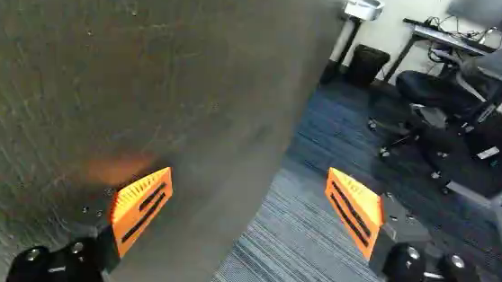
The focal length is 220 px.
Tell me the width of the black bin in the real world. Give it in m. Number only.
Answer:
0.31
